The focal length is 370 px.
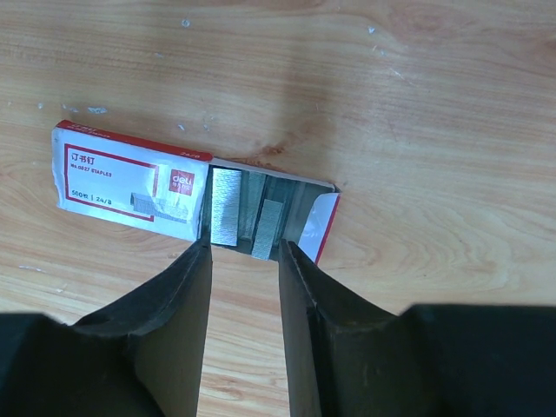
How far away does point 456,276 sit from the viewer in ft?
0.578

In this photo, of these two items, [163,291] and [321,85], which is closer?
[163,291]

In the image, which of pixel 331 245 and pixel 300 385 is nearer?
pixel 300 385

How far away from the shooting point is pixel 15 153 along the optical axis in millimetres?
166

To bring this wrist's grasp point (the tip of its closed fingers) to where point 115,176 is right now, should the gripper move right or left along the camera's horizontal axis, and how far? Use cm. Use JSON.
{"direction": "left", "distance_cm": 5.0}

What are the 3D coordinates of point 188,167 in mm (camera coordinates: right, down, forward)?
(-37, -17, 151)

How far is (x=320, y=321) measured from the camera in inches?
2.80

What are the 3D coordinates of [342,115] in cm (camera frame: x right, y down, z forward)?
(2.5, -3.7, 15.0)

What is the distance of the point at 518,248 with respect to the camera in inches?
6.63

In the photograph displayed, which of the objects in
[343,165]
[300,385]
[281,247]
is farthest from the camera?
[343,165]

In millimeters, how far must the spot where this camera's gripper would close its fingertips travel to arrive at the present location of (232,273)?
39

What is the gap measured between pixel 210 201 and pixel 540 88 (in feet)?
0.429

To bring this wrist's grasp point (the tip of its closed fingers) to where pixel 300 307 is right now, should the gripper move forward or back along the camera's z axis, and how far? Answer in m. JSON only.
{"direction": "back", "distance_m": 0.060}

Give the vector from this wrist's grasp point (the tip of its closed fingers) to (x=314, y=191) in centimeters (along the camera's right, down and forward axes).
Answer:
(3.4, -2.4, 0.9)

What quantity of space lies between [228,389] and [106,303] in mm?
87

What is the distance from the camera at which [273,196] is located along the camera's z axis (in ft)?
0.515

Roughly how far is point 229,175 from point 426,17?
0.091 m

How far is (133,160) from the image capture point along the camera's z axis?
0.495ft

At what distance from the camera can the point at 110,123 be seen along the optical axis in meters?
0.157

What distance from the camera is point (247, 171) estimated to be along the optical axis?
0.502 ft

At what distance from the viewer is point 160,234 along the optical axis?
0.178 metres

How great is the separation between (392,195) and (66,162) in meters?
0.140

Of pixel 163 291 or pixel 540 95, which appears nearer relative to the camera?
pixel 163 291

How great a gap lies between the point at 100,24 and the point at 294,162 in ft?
0.315

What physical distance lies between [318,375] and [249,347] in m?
0.147

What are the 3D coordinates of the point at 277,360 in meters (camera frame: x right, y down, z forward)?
(-0.001, 0.084, 0.206)

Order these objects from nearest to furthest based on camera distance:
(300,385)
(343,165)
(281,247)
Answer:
(300,385), (281,247), (343,165)
